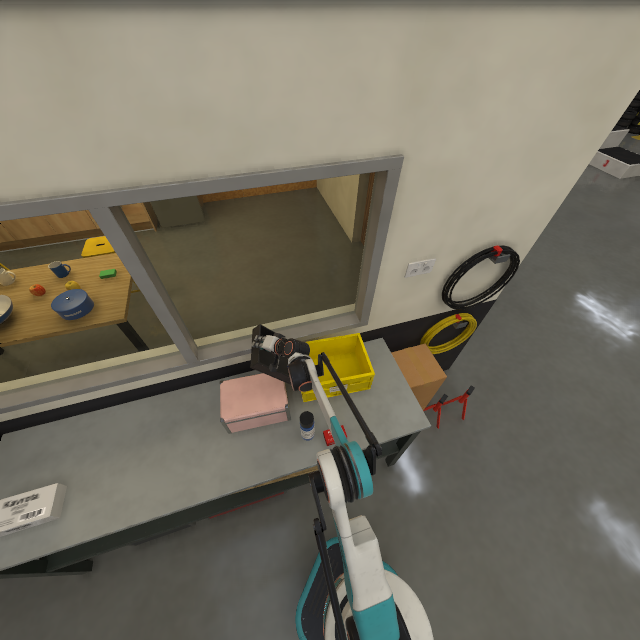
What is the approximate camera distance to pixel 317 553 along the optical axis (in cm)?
171.5

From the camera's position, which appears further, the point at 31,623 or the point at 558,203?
the point at 31,623

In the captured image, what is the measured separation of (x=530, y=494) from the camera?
192.1 cm

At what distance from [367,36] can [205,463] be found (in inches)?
62.45

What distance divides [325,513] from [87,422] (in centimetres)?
143.8

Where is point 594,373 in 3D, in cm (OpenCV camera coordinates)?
(236.8, 46.2, 251.0)

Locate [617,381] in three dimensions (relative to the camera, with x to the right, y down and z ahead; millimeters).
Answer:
(2518, 521, 2463)

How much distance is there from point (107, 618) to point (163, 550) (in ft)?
1.13

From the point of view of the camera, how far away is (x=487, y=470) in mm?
2011

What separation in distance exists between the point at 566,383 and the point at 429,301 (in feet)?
5.84

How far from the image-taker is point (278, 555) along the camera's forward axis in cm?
170.7

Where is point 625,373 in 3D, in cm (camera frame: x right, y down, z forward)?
(263.9, 46.2, 251.3)

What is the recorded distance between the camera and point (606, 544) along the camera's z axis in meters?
1.76

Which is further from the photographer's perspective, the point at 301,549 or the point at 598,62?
the point at 301,549

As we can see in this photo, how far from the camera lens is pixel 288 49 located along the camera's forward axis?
2.217ft

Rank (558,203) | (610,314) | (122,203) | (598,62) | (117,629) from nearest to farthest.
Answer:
(122,203)
(598,62)
(558,203)
(117,629)
(610,314)

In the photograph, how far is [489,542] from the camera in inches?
69.16

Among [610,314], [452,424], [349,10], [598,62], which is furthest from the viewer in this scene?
[610,314]

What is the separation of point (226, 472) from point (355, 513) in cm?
101.4

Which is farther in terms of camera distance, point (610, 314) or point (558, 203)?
point (610, 314)

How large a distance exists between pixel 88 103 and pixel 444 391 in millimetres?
2555

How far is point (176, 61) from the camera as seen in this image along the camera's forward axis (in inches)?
25.03

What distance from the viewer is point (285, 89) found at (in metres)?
0.73
